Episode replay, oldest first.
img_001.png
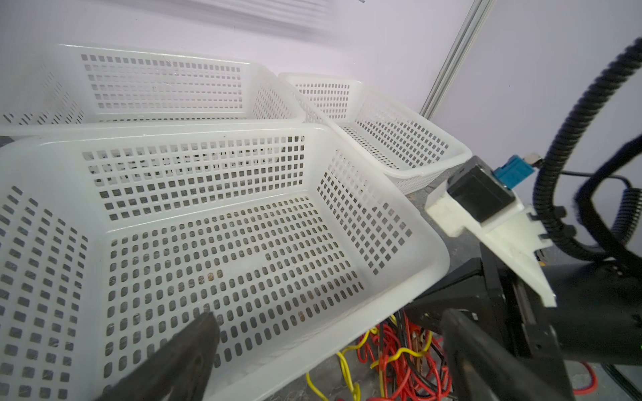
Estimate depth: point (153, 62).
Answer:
414mm.
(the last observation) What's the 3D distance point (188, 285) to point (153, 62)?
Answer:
402mm.
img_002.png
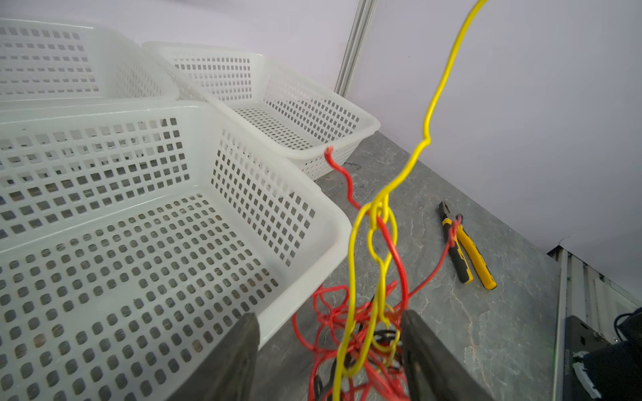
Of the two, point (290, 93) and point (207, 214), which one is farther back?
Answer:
Point (290, 93).
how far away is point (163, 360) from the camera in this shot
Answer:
182mm.
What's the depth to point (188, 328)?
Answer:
202mm.
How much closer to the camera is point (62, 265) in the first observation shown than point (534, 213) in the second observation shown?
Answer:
334mm.
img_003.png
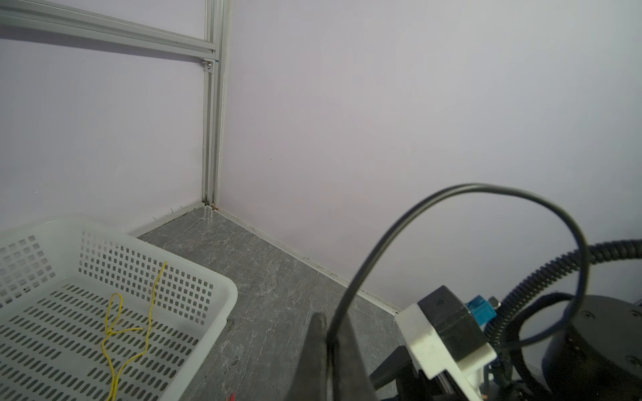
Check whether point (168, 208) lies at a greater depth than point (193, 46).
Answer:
Yes.
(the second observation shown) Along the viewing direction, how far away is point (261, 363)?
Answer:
204mm.
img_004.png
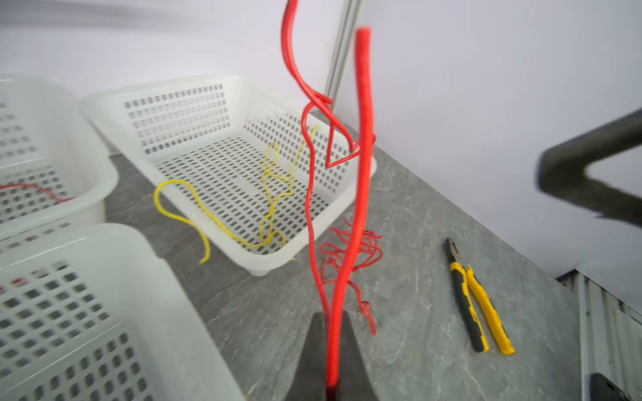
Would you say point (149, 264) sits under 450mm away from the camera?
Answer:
Yes.
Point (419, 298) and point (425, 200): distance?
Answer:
233mm.
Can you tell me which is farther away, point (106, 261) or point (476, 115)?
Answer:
Point (476, 115).
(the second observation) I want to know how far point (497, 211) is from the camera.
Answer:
579mm.
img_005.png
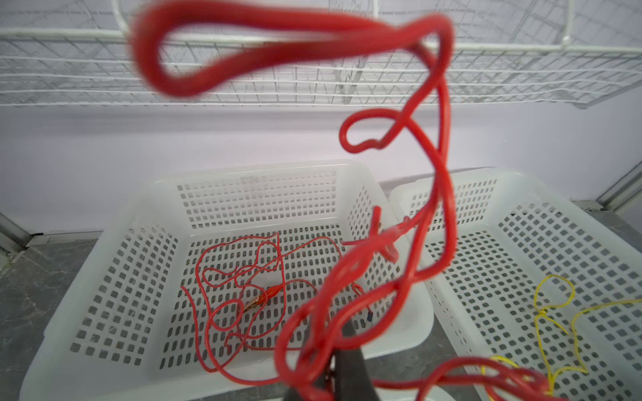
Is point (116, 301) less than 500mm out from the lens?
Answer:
Yes.
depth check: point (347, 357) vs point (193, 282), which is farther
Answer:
Point (193, 282).
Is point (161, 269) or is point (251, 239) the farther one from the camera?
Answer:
Point (251, 239).
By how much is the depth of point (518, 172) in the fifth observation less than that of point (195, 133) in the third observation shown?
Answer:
229mm.
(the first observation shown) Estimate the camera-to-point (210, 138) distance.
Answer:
281mm.
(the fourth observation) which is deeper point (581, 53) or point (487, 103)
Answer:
Point (487, 103).
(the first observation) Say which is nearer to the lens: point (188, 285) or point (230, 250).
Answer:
Point (188, 285).
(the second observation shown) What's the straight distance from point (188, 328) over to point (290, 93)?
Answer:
458mm.
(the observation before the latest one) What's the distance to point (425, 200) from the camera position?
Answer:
508mm.
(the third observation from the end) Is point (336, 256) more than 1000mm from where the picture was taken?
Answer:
No.
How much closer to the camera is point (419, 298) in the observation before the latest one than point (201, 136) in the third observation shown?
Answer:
287mm.
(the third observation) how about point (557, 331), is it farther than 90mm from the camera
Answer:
Yes.
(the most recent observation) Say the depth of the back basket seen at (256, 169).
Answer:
356mm.
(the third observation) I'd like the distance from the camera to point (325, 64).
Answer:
484mm.
